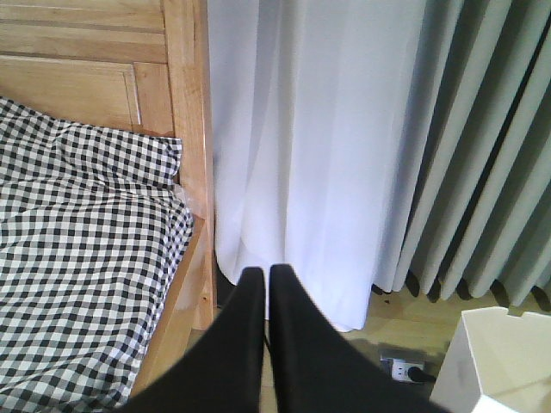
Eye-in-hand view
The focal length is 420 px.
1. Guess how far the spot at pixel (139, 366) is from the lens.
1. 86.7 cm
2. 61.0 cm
2
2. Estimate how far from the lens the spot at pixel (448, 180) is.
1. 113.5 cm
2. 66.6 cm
1
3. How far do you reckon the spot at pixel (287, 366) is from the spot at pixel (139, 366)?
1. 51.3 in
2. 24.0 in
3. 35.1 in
2
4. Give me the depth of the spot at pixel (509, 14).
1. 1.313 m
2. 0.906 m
2
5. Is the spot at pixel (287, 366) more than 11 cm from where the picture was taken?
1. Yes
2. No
2
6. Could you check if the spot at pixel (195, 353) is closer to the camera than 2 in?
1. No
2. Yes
1
